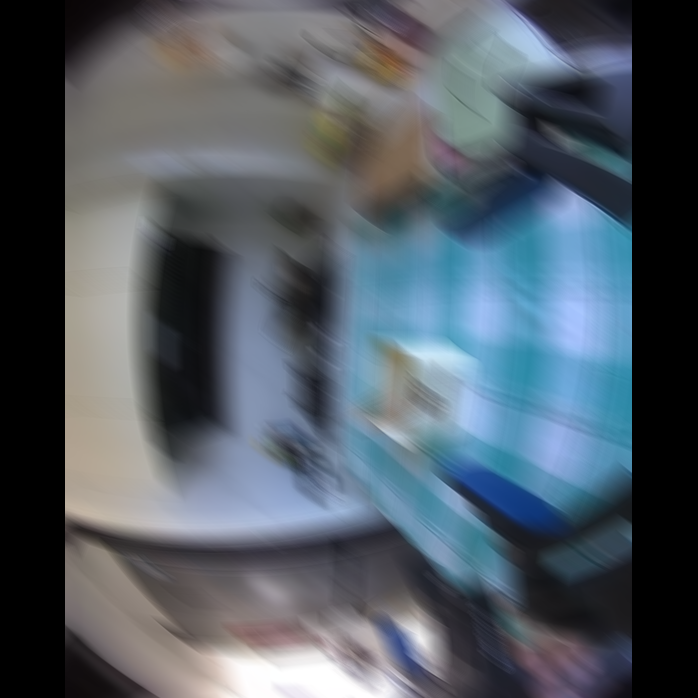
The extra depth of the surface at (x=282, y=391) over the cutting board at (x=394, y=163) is 853 mm.
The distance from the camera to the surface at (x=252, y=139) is 676 mm.
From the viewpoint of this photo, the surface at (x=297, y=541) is 785 mm away.
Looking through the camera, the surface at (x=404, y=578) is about 1122 mm away.
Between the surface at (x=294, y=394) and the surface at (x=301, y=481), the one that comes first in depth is the surface at (x=301, y=481).
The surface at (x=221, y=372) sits 1149 mm from the camera.
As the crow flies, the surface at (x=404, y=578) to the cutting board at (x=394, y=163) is 1846 mm.
